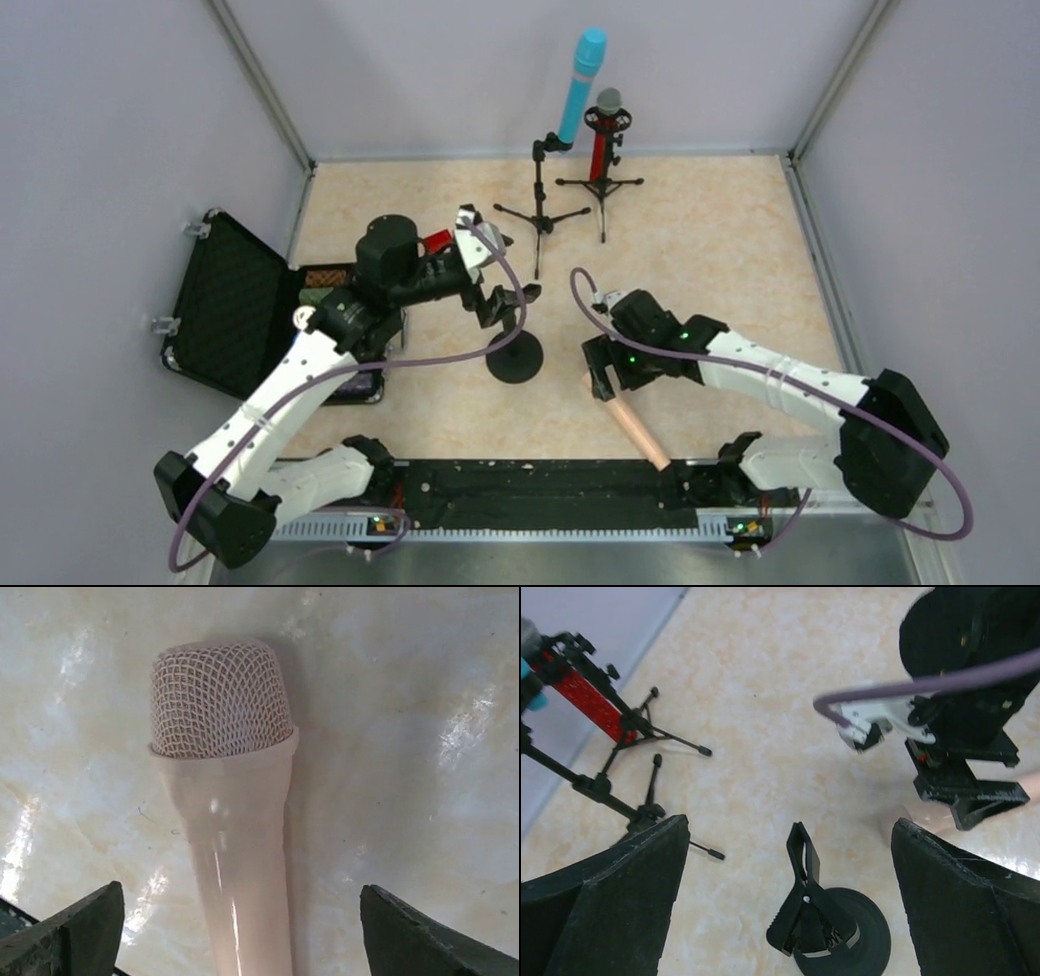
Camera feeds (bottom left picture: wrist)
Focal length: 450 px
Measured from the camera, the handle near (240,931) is 17.4cm away.
